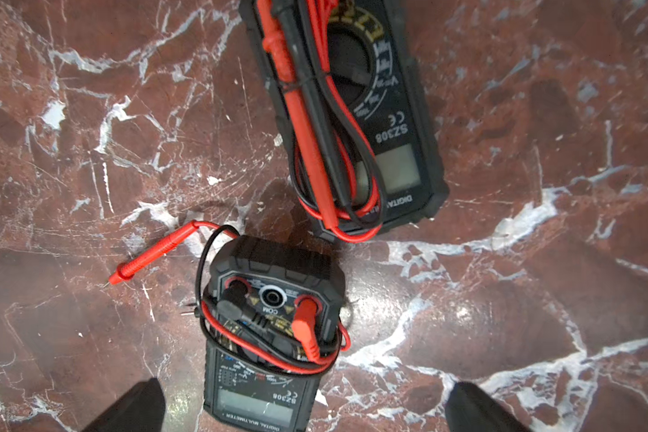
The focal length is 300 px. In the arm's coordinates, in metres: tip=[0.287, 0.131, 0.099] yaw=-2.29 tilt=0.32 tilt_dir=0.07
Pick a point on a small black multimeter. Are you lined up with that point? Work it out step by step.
Small black multimeter: pixel (263, 402)
Going straight down, the gripper lands at: (328, 311)
Error right in the picture ≈ -0.038 m
Error up in the picture ≈ -0.066 m
Picture right, in the arm's axes = (cos(yaw), sin(yaw)) = (cos(-2.29), sin(-2.29)) = (-0.659, -0.752)
Picture up, in the arm's axes = (-sin(yaw), cos(yaw)) = (0.752, -0.659)
Move = error right × picture right + error up × picture up = -0.038 × (-0.659, -0.752) + (-0.066) × (0.752, -0.659) = (-0.025, 0.072) m
Target = tip + move = (0.287, 0.131) + (-0.025, 0.072) = (0.262, 0.203) m
Distance to move = √((-0.025)² + 0.072²) = 0.076 m
Lined up (within 0.02 m)? 0.076 ≥ 0.02, so no
